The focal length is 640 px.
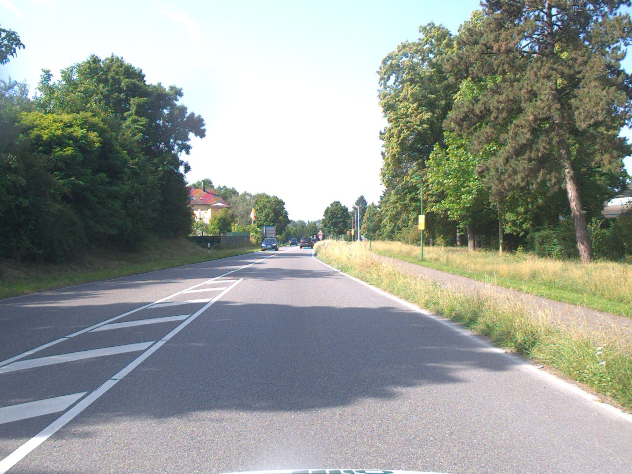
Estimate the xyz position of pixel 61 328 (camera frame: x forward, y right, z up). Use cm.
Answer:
(1062, -426, -145)

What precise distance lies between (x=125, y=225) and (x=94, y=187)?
5332mm

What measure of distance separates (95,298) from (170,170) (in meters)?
29.4

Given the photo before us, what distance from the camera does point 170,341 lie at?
934 centimetres

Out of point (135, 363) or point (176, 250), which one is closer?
point (135, 363)

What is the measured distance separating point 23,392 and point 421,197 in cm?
4904

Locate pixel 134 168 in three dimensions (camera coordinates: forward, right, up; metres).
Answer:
(38.28, -10.95, 3.95)

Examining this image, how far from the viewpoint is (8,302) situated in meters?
15.6

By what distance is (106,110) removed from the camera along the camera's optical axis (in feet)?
150

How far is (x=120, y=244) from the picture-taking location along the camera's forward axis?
1471 inches

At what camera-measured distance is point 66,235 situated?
90.7 ft

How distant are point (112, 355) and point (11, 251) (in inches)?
732

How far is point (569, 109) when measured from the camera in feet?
102

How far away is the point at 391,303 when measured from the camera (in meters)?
15.0

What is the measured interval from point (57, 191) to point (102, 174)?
12.2ft

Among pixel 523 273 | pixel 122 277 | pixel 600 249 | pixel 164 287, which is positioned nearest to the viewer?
pixel 164 287

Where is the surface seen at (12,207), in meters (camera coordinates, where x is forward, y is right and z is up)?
(24.08, -11.54, 1.05)

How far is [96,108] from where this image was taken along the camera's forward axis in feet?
127

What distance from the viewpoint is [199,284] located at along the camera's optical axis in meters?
19.5

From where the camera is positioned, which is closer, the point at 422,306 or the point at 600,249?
the point at 422,306

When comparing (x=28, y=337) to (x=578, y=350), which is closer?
(x=578, y=350)

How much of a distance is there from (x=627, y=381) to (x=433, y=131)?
47594 millimetres

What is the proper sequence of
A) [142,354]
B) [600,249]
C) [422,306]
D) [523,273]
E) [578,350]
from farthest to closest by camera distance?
1. [600,249]
2. [523,273]
3. [422,306]
4. [142,354]
5. [578,350]
